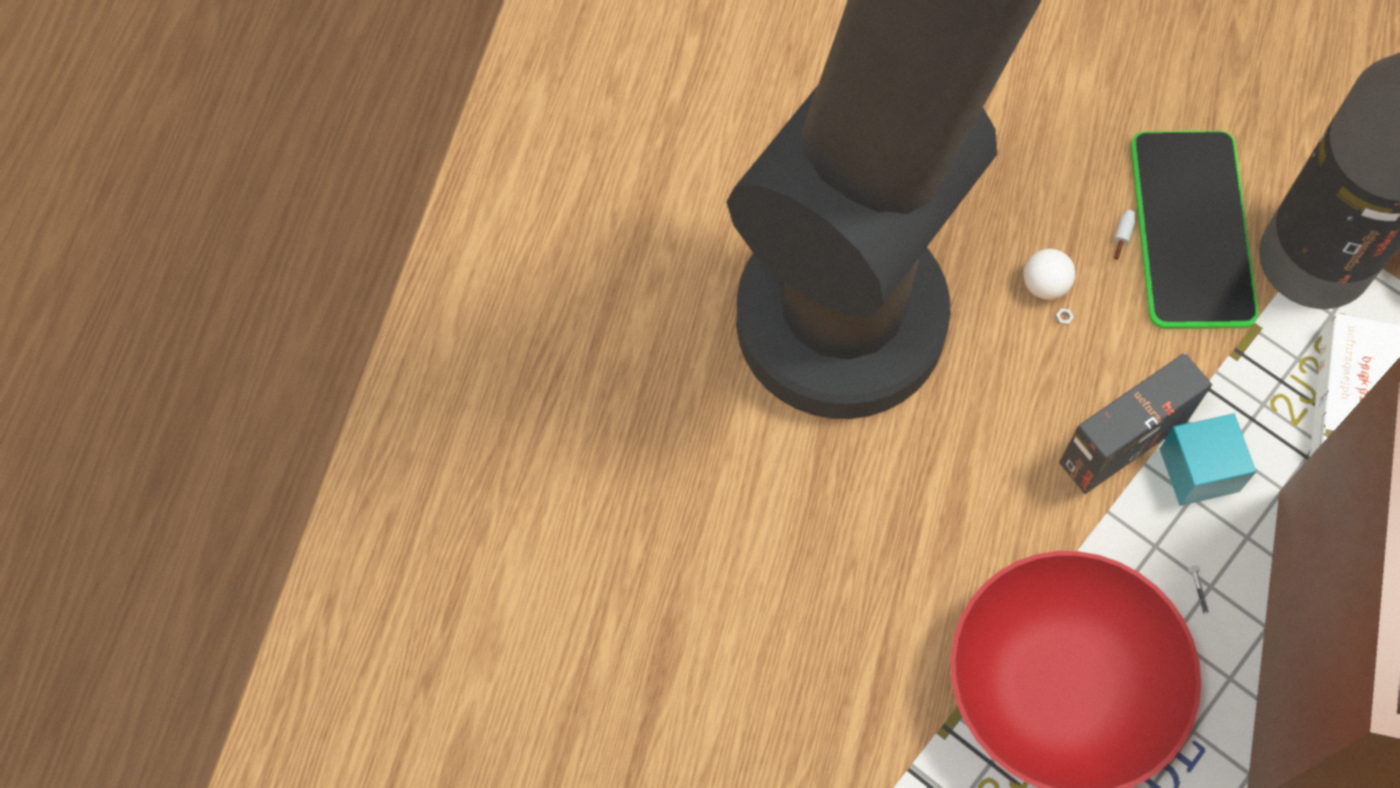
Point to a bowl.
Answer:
[1075,672]

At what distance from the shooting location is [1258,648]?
3.582 feet

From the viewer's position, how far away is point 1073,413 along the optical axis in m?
1.152

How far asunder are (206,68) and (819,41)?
131.6 centimetres

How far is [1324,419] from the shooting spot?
111.9cm

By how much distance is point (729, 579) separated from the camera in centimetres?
111.4

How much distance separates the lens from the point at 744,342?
114.2cm

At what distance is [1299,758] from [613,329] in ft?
1.624

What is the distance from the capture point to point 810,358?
1.131 metres

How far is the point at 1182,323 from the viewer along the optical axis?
116.7cm

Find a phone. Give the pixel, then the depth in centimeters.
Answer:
(1193, 230), 119.1 centimeters

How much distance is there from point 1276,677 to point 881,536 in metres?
0.247

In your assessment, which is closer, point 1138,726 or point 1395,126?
point 1395,126

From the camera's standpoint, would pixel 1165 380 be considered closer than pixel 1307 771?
No

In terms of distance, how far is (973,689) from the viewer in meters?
1.065

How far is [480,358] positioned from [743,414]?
175 millimetres

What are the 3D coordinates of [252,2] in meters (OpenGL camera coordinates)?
(-0.592, 0.518, -2.379)

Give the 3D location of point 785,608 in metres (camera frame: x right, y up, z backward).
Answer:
(0.053, -0.132, -1.106)

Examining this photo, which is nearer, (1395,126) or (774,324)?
(1395,126)
